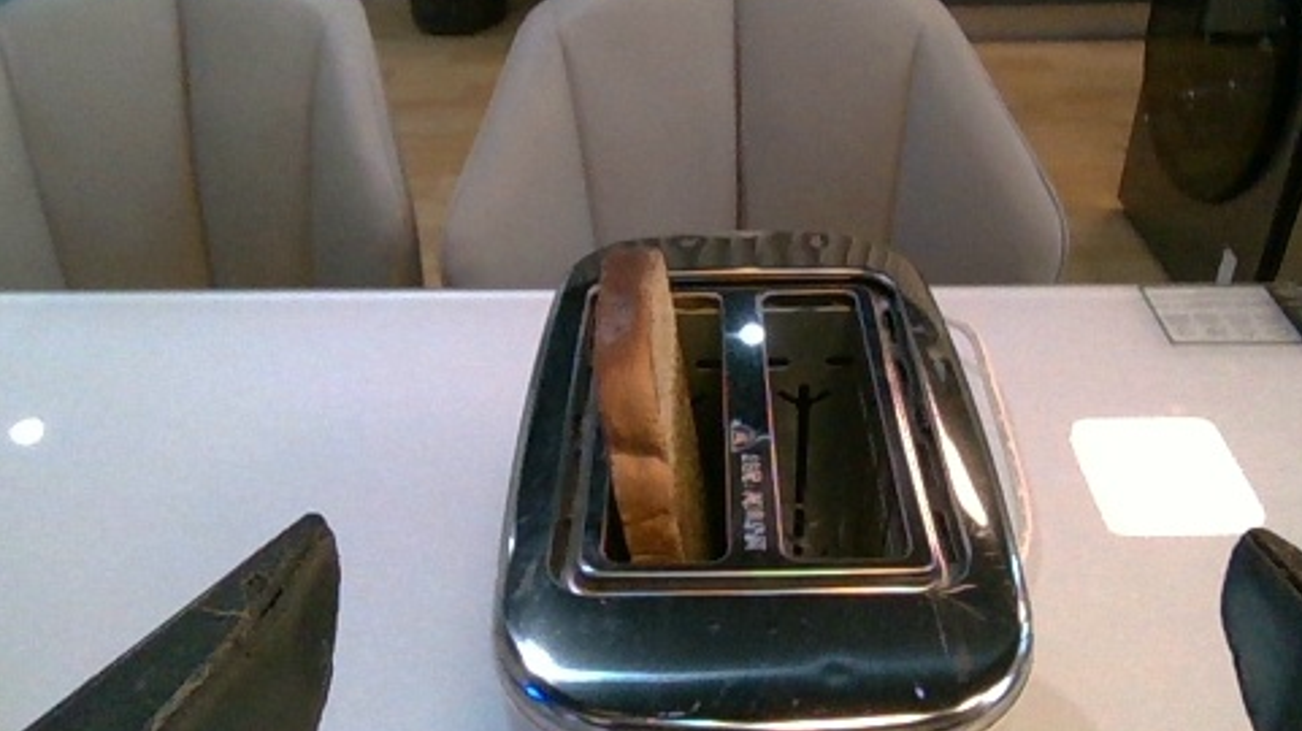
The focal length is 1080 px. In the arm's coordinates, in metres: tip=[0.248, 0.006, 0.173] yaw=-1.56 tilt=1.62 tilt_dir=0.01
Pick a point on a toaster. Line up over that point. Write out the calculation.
Toaster: at (759, 607)
Spot straight below the gripper: below the image
Gap right in the image ≈ 0.007 m
Gap up in the image ≈ 0.143 m
Image right, in the arm's axes = (cos(yaw), sin(yaw)) = (cos(-1.56), sin(-1.56)) = (0.011, -1.000)
Image up, in the arm's axes = (-sin(yaw), cos(yaw)) = (1.000, 0.011)
Move = gap right * image right + gap up * image up = 0.007 * (0.011, -1.000) + 0.143 * (1.000, 0.011) = (0.143, -0.005) m
Goal = tip + move = (0.248, 0.006) + (0.143, -0.005) = (0.391, 0.001) m
Distance to move = sqrt(0.143^2 + (-0.005)^2) = 0.143 m
Lined up to begin with (within 0.02 m)? 0.143 >= 0.02, so no
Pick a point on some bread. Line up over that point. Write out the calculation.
Bread: at (645, 402)
Spot straight below the gripper: below the image
Gap right in the image ≈ -0.025 m
Gap up in the image ≈ 0.197 m
Image right, in the arm's axes = (cos(yaw), sin(yaw)) = (cos(-1.56), sin(-1.56)) = (0.011, -1.000)
Image up, in the arm's axes = (-sin(yaw), cos(yaw)) = (1.000, 0.011)
Move = gap right * image right + gap up * image up = -0.025 * (0.011, -1.000) + 0.197 * (1.000, 0.011) = (0.197, 0.027) m
Goal = tip + move = (0.248, 0.006) + (0.197, 0.027) = (0.445, 0.033) m
Distance to move = sqrt(0.197^2 + 0.027^2) = 0.199 m
Lined up to begin with (within 0.02 m)? 0.199 >= 0.02, so no
